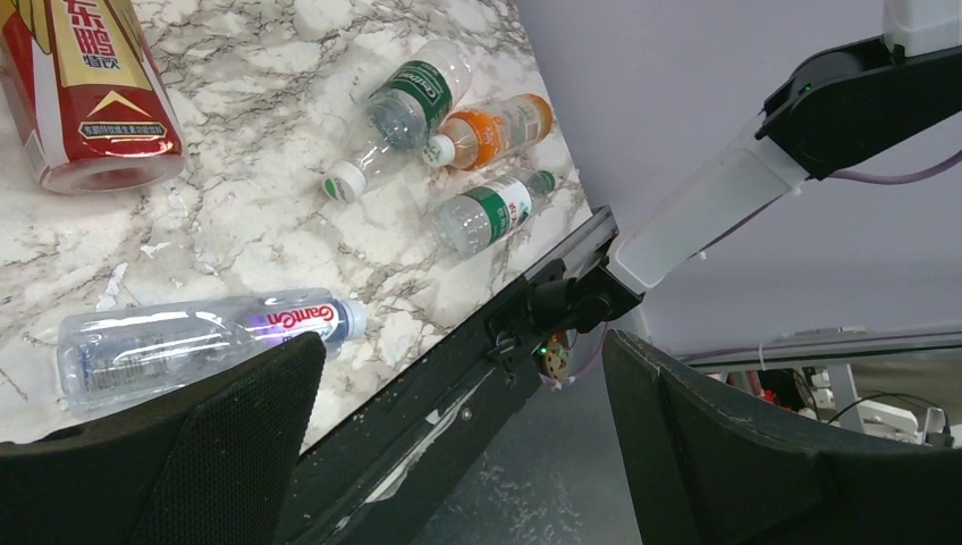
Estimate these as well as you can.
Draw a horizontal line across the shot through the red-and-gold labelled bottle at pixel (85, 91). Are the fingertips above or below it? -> Below
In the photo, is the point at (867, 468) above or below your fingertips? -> Below
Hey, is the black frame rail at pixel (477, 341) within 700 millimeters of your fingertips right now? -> Yes
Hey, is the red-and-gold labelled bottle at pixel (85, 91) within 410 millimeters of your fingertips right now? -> Yes
